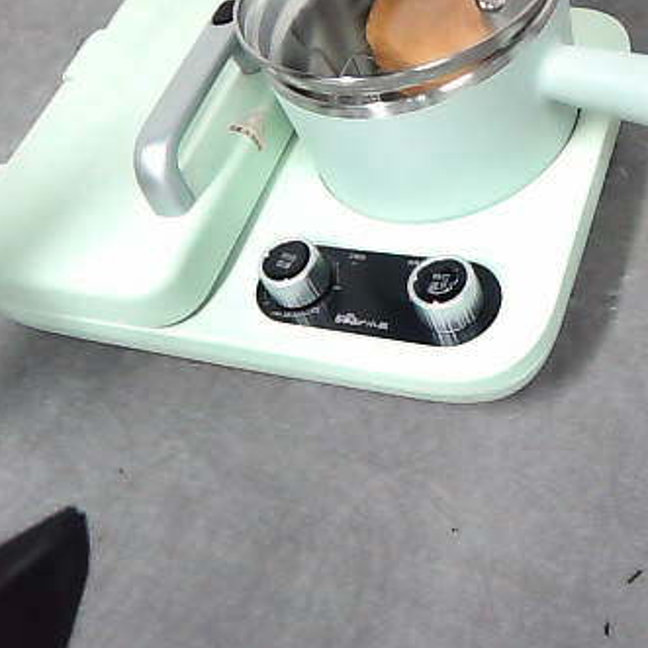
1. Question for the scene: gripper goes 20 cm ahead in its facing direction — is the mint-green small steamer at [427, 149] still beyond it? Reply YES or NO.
YES
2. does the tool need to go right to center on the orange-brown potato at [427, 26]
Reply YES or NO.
YES
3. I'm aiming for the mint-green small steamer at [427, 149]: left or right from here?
right
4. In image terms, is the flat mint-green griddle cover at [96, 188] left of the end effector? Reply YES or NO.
YES
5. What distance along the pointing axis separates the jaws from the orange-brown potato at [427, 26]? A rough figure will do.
~34 cm
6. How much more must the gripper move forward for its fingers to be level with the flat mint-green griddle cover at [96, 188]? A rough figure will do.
~40 cm
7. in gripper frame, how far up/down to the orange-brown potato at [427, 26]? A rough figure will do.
up by 5 cm
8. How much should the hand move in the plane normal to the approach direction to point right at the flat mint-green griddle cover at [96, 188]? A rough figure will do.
left by 17 cm, down by 4 cm
